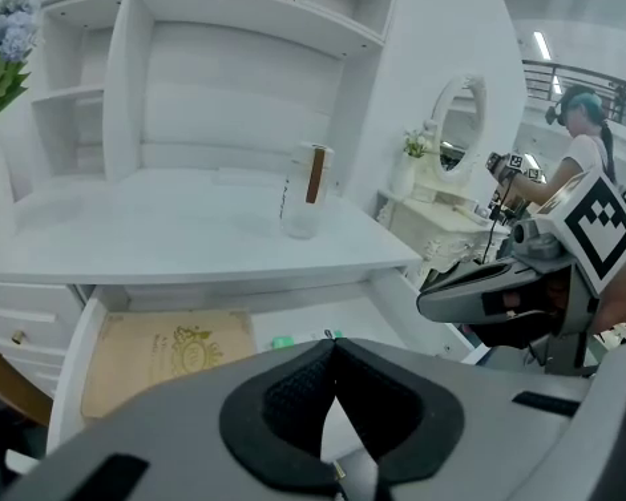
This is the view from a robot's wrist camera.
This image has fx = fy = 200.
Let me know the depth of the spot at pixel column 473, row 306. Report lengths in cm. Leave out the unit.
11.6
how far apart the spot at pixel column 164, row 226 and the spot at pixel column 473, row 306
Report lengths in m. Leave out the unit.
0.414
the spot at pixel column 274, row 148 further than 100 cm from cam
No.
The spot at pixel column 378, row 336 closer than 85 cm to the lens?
Yes.
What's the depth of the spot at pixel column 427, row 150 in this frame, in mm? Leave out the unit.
817
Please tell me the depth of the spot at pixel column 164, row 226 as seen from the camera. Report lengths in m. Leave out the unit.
0.296
